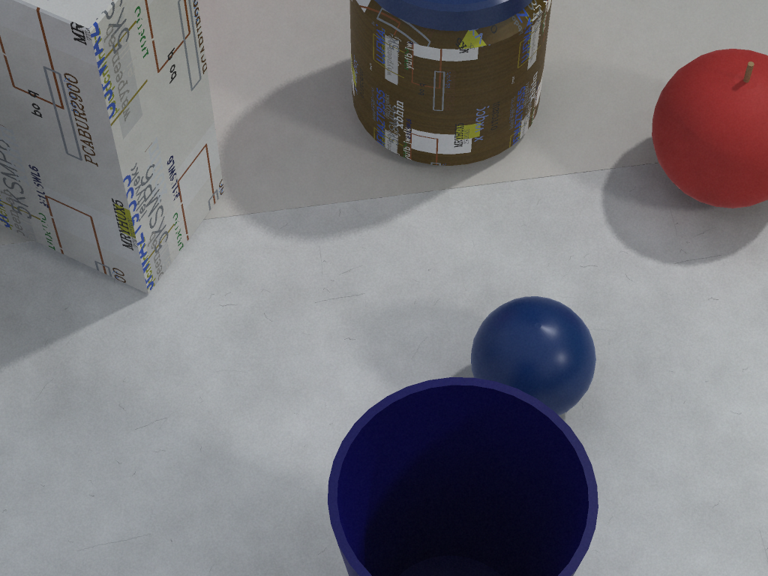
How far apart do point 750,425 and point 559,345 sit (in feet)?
0.30

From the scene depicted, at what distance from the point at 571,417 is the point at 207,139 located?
18.8 cm

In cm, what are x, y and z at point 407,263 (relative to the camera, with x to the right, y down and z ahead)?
(1.0, -1.0, 69.2)

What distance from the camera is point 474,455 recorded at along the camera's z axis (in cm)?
56.2

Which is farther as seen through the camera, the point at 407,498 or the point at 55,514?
the point at 55,514

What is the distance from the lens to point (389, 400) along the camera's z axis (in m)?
0.53

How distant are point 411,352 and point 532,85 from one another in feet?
0.42

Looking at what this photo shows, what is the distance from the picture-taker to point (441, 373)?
0.66 meters

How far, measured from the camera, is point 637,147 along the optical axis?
0.73 meters

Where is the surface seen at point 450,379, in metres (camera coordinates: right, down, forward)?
(0.022, 0.030, 0.533)

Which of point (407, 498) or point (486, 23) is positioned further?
point (486, 23)

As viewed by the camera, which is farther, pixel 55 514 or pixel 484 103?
pixel 484 103

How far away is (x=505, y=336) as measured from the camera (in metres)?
0.62

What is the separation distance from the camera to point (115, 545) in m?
0.62

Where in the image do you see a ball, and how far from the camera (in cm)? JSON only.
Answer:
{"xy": [536, 351], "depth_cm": 61.3}

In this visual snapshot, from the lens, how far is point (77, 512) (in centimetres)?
62.8

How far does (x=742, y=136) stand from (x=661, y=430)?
0.12 m

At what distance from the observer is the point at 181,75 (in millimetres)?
625
